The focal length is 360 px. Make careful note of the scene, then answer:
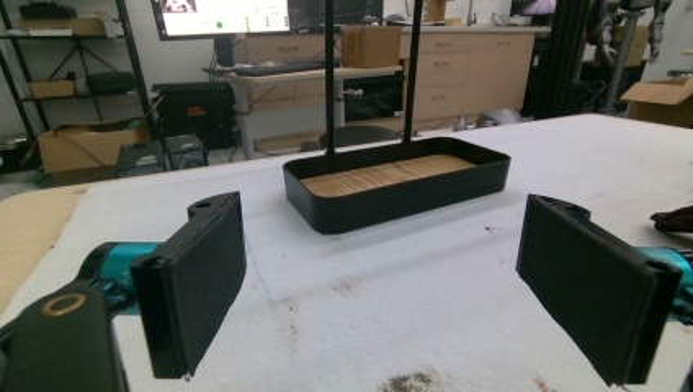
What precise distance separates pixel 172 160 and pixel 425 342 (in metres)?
1.589

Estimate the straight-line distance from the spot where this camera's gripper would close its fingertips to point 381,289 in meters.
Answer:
0.105

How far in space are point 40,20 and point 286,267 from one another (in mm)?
2983

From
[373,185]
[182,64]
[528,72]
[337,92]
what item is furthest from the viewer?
[528,72]

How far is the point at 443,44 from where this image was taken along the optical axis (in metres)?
2.837

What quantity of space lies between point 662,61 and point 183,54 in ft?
14.478

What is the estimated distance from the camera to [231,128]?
265.2 centimetres

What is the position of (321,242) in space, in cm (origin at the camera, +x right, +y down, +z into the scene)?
(-1.8, 3.3, 25.5)

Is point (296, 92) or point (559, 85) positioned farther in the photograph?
point (296, 92)

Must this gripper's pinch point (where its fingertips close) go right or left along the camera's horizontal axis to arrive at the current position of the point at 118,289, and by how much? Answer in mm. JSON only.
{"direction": "left", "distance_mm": 56}

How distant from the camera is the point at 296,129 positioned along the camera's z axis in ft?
6.605

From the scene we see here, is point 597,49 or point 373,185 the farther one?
point 597,49

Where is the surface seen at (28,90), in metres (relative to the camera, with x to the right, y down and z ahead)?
(-2.154, -0.714, 2.385)

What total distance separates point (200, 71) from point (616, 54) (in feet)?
11.317

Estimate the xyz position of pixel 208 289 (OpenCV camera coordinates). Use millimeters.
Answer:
(-31, 21, 78)

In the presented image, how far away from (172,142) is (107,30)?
4.187 feet

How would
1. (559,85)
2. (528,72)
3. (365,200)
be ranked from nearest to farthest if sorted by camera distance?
(365,200) → (559,85) → (528,72)

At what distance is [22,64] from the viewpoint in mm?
2354

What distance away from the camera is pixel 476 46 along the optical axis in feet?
9.706

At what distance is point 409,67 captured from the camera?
34.9 cm

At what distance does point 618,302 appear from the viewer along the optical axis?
0.063 metres

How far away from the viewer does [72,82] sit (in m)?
2.281

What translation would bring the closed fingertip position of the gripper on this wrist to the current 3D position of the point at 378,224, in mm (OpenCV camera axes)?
(15, 15, 165)

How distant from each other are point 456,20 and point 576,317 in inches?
133.19

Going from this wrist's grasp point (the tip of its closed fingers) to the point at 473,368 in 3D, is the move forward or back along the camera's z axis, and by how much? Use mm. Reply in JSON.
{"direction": "forward", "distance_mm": 43}

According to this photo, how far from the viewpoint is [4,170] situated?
2.254 metres

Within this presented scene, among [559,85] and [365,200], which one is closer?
[365,200]
